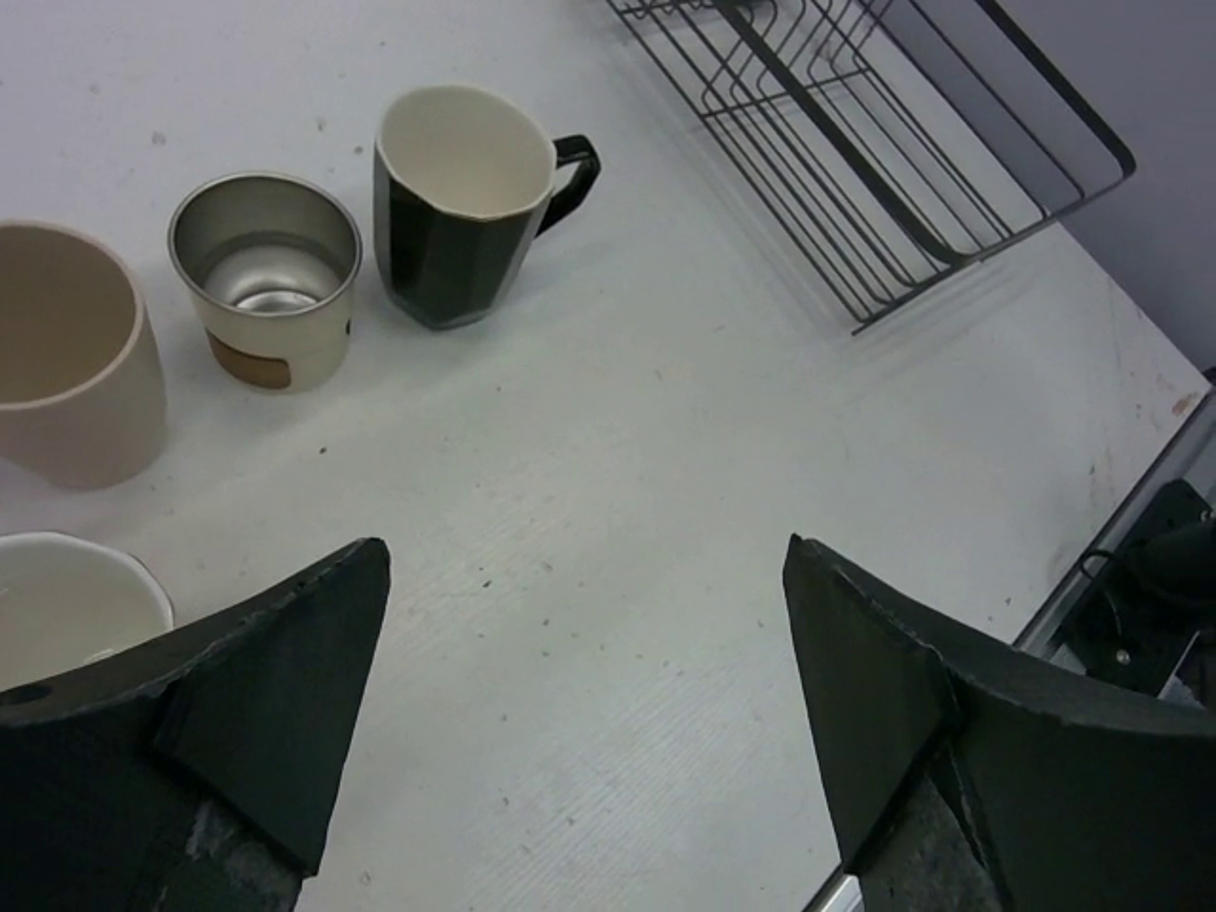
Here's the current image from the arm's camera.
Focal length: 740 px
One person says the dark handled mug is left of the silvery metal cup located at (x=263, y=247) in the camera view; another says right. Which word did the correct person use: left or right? Right
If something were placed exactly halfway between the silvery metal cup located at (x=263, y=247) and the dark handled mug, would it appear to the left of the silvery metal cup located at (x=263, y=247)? No
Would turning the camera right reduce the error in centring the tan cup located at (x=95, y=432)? No
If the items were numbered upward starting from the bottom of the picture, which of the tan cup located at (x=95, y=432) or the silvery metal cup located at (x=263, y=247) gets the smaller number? The tan cup
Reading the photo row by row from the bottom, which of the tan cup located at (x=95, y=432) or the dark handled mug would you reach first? The tan cup
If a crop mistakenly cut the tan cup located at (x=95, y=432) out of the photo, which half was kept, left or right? Right
